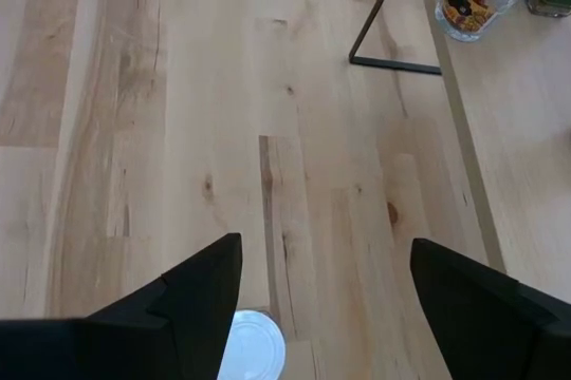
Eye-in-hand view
Relative to the end effector, the white lid located at column 254, row 359 falls on the left.
In the tool frame, the up-or-down offset from the tool line to the white lid located at column 254, row 359 is 9 cm down.
Measured from the camera, the white lid located at column 254, row 359 is 18 cm away.
